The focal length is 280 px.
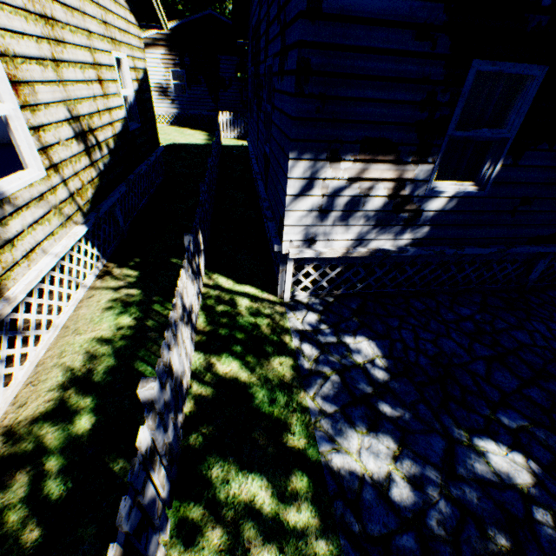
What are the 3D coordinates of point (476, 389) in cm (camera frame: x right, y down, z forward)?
(267, 150, 373)

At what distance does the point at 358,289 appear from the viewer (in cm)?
519

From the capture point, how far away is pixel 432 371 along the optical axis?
12.9ft

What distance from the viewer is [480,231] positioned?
4699 millimetres

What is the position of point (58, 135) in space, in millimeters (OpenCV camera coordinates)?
(-3301, -2151, 4184)

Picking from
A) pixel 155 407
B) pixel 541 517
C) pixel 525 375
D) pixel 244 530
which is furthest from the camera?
pixel 525 375

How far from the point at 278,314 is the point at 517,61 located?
178 inches

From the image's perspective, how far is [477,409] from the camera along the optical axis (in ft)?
11.5

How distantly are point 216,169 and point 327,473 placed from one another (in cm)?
1018

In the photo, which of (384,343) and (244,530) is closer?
(244,530)

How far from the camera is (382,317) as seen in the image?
4.80 metres

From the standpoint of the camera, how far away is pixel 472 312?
199 inches

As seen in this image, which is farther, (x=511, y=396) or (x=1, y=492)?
(x=511, y=396)

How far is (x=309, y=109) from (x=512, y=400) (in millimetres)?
4509

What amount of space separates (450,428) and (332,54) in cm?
446

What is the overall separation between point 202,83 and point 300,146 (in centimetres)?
2115

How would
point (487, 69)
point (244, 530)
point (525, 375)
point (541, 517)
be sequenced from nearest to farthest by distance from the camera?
point (244, 530), point (541, 517), point (487, 69), point (525, 375)

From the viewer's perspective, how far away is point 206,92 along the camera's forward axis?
20188mm

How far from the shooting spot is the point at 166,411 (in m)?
2.38

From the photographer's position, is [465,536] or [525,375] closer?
[465,536]

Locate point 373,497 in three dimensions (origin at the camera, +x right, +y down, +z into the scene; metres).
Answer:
(0.92, 2.12, 2.68)

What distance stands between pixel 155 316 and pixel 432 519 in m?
4.24

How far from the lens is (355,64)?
10.2ft
